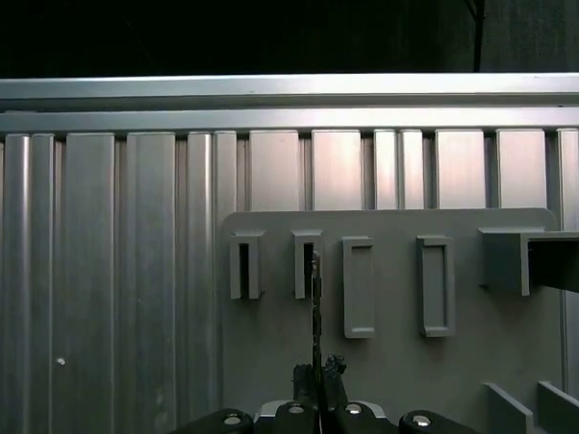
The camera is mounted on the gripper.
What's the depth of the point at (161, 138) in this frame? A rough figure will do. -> Approx. 24 cm.
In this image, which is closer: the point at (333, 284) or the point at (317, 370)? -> The point at (317, 370).
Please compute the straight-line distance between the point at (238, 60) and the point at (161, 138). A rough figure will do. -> Approx. 90 cm.
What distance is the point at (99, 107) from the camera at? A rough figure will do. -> Approx. 24 cm.
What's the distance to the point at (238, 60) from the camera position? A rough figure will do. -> Approx. 105 cm.
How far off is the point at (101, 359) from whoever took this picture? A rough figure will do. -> Approx. 24 cm.
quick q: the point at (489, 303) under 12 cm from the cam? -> No.
